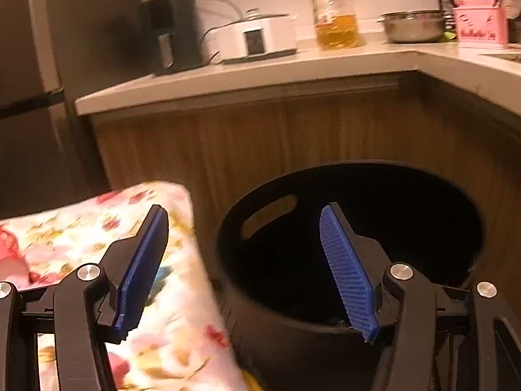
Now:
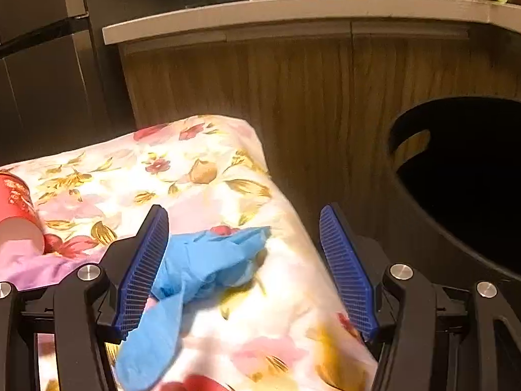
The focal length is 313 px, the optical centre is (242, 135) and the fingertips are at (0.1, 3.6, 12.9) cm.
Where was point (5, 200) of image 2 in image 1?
[2, 246]
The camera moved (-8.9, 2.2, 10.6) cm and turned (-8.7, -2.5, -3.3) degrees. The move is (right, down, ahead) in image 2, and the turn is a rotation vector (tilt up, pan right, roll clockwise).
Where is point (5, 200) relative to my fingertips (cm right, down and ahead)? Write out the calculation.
Same point in image 1: (2, 246)
Lens distortion: too large to triangulate
Depth ~ 18.8 cm
Right of the camera ~ -18.5 cm
Down from the camera ~ 5.1 cm
Offset = (right, down, depth) - fingertips = (-18.5, 5.1, 18.8) - (0.1, 3.6, 12.9) = (-18.6, 1.5, 5.9) cm
Between the fingers? no
